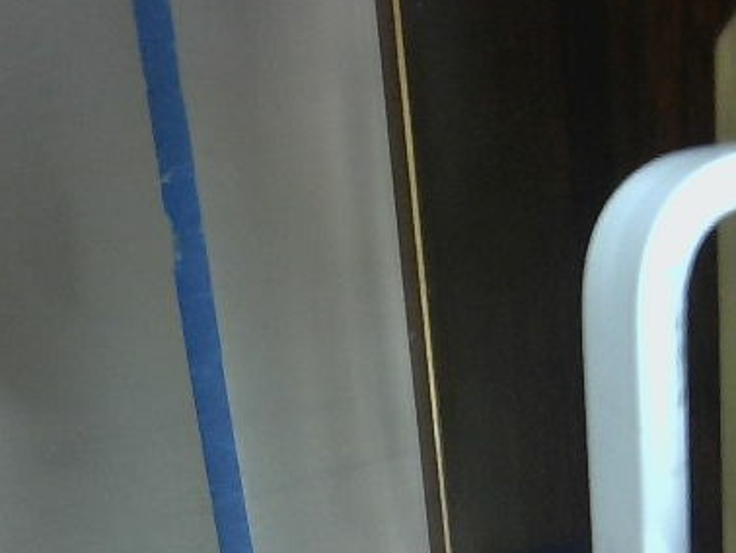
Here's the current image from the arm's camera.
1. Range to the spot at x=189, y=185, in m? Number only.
0.254
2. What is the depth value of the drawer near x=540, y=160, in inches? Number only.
8.1
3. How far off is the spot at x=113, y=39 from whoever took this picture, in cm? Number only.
24.2
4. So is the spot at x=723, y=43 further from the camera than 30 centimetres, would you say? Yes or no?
No
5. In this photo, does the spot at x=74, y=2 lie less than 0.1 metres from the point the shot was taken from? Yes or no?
No
